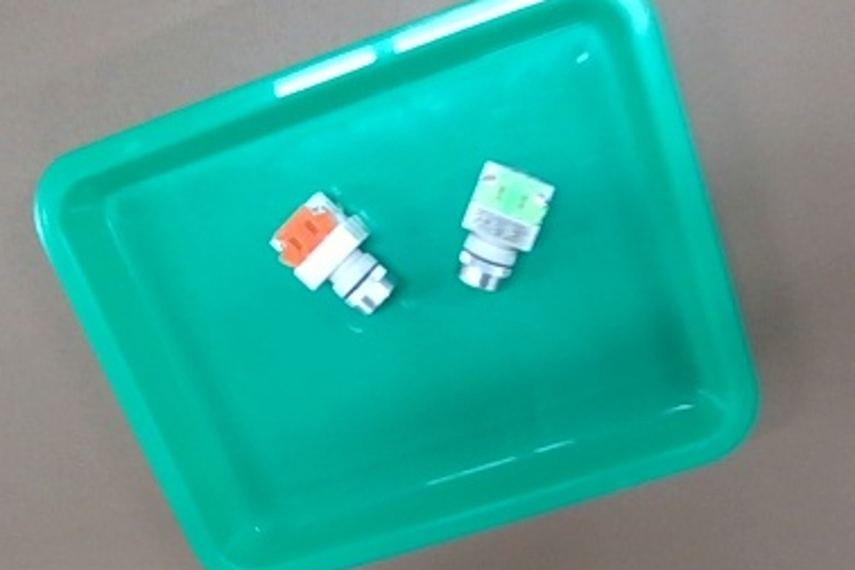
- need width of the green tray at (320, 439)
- Maybe 32.5 centimeters.
